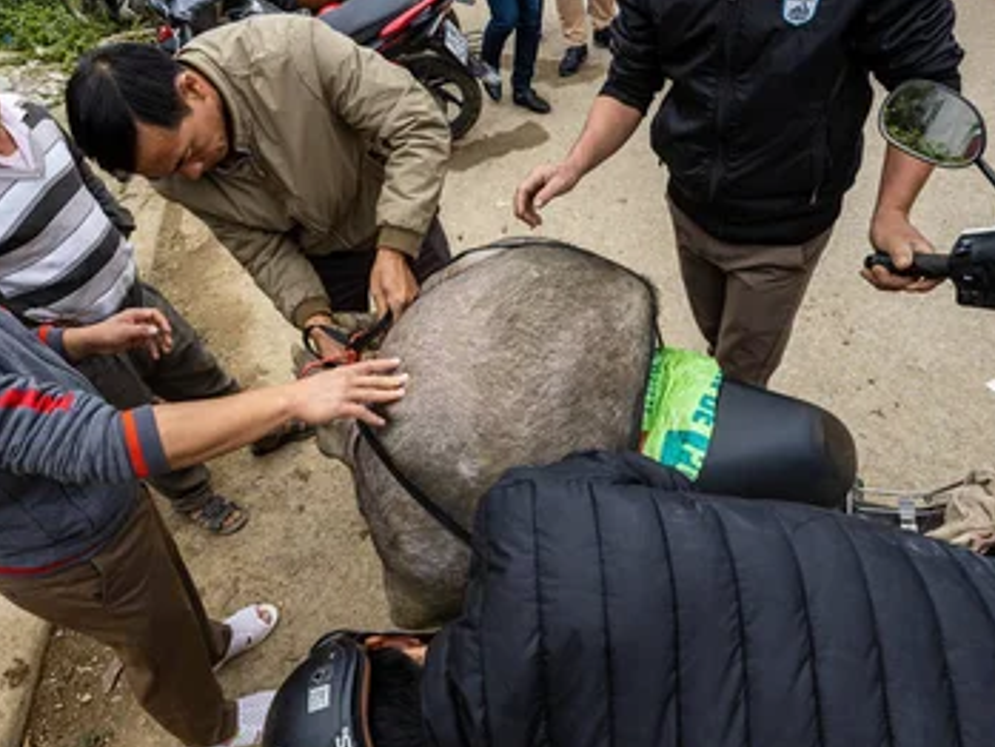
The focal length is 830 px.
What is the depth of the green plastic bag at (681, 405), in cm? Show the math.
Edges: (692, 350), (667, 466)
Physical span ≈ 16.2 cm
Span in the image = √((692 − 667)² + (466 − 350)²) = 119 px
Distance from the camera = focal length × physical span / span in the image = 830 × 16.2 / 119 = 113.0 cm
